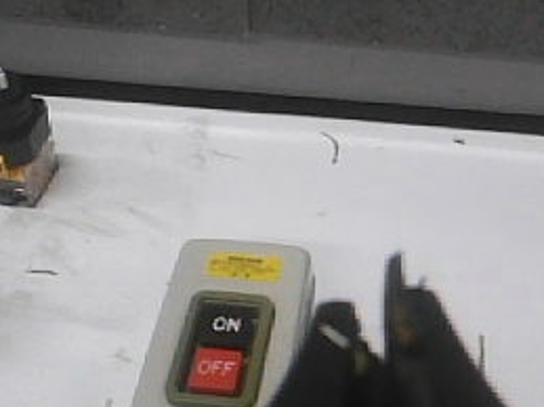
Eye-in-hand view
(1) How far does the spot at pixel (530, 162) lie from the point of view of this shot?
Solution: 550 mm.
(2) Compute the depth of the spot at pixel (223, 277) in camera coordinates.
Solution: About 424 mm.
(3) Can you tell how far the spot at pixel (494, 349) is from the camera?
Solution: Somewhere near 459 mm.
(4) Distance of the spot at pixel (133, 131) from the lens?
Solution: Close to 577 mm.
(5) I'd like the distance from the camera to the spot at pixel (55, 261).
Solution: It's roughly 505 mm from the lens.
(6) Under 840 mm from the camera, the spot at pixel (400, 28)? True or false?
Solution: True.
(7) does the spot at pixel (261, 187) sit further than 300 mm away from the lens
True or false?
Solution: True.
